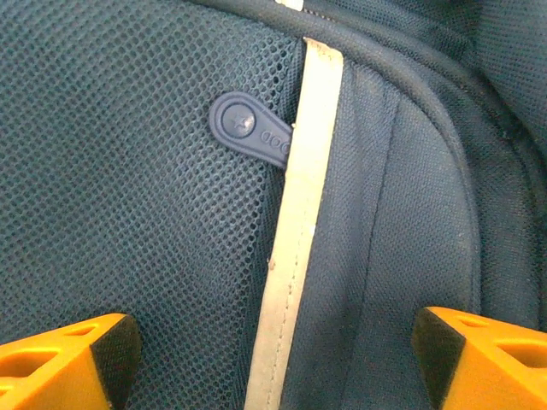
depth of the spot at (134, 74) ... 87 mm
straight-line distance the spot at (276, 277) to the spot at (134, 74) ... 66 mm
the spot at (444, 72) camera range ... 94 mm
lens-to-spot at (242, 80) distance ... 88 mm
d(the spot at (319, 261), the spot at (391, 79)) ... 54 mm
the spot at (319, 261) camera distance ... 92 mm
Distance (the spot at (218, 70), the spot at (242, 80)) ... 7 mm
